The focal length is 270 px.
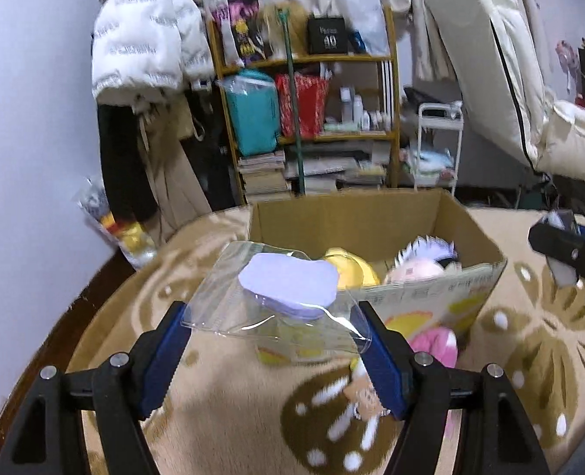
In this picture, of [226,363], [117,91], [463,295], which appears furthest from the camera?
[117,91]

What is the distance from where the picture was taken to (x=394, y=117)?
946mm

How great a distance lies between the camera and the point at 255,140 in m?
0.968

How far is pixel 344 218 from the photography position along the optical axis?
0.315 metres

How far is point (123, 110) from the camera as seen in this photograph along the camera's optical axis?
2.353 feet

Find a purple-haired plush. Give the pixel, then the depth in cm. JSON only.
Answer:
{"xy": [427, 255], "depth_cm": 28.1}

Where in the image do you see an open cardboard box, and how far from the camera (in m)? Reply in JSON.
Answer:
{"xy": [366, 216], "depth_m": 0.315}

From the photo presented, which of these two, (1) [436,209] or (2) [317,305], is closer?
(2) [317,305]

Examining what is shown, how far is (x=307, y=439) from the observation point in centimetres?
18.5

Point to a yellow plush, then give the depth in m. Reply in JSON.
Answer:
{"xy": [351, 271], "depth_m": 0.288}

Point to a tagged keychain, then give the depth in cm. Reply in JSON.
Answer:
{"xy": [364, 394], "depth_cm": 20.1}

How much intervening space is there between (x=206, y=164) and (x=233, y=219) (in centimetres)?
65.4

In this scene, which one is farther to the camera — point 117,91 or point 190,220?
point 190,220

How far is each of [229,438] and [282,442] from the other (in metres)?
0.049

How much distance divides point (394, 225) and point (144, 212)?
913 millimetres

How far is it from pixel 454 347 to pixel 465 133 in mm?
1397

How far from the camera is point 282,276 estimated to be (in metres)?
0.109

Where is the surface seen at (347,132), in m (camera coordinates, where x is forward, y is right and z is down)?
(1.002, 0.224, -0.419)

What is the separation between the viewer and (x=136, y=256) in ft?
3.245

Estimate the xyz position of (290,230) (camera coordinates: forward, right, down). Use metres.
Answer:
(0.319, -0.002, -0.009)

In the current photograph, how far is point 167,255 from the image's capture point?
1.510ft
